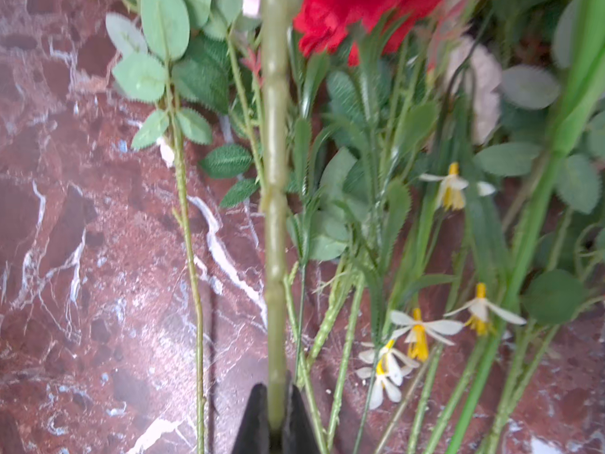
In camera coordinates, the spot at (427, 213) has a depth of 18.6 cm.
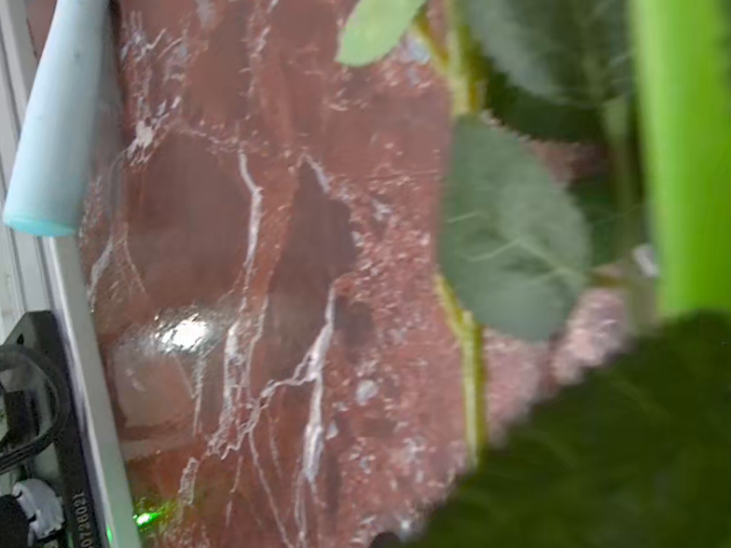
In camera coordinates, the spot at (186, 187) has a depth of 25.0 cm.
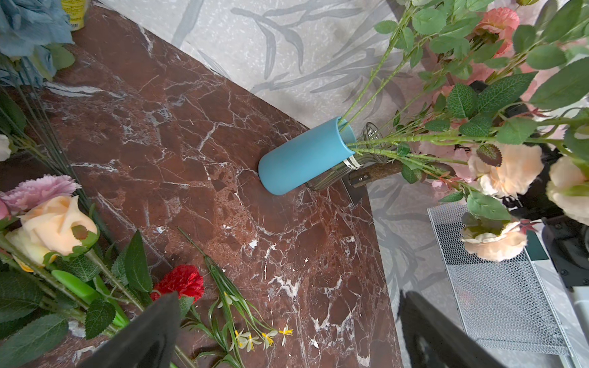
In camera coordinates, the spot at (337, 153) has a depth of 40.7 cm.
